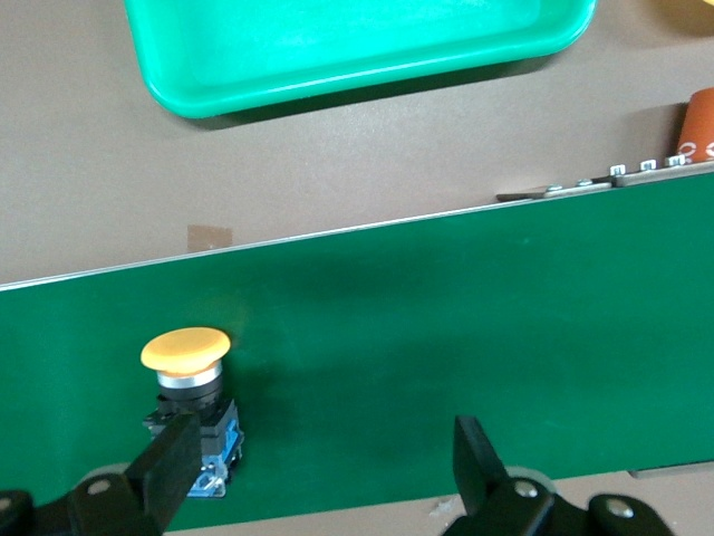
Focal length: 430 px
Tell me which way, left or right, the TCP should go for the yellow button @ (186, 351).

left

Tell me which way, left or right, the TCP should go for the orange cylinder @ (695, 145).

right

Tell me which way, left or right, the TCP should go for the green tray @ (214, 56).

left

How much further along its pointing direction must the tool tip go to reach the level of the green tray @ (214, 56) in centimeters?

~11.6 centimetres

Quick one: in the hand's frame, is the yellow button @ (186, 351) up or down from the tool line, and how far in centimeters?

up 1.8 centimetres

